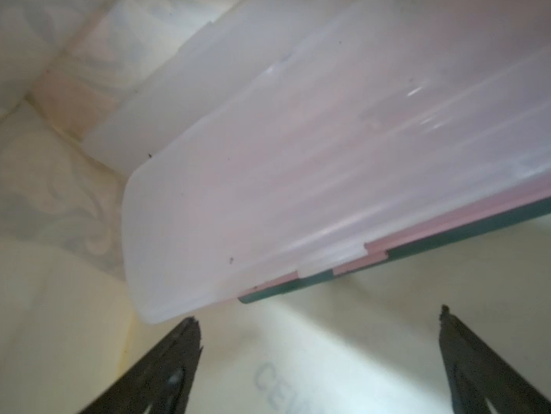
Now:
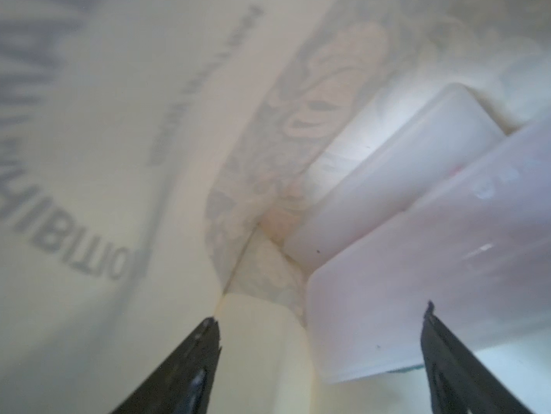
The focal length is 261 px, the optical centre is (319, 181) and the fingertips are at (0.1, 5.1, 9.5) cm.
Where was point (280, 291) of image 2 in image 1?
[51, 219]
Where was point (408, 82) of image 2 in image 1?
out of view
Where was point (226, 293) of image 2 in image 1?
out of view
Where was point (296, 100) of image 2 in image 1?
out of view
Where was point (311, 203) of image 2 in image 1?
[138, 78]
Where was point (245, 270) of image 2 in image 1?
out of view
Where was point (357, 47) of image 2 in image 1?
out of view
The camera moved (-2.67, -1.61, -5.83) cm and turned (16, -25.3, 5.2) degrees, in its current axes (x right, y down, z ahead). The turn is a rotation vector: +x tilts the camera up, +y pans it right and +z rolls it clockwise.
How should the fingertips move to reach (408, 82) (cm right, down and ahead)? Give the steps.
Match in image 1: out of view, so can't triangulate
Depth by eye ≈ 16.3 cm
Right of the camera ≈ 5.6 cm
Down from the camera ≈ -5.8 cm
From the fingertips = (right, down, depth) - fingertips = (5.6, -5.8, 16.3) - (0.1, 5.1, 9.5) = (5.5, -10.9, 6.8) cm
Would the fingertips close on that exact spot? no
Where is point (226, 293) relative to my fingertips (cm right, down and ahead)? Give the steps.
Match in image 1: out of view, so can't triangulate
Depth by eye ≈ 20.4 cm
Right of the camera ≈ -7.3 cm
Down from the camera ≈ 8.2 cm
From the fingertips = (right, down, depth) - fingertips = (-7.3, 8.2, 20.4) - (0.1, 5.1, 9.5) = (-7.4, 3.1, 10.9) cm
Would the fingertips close on that exact spot? no
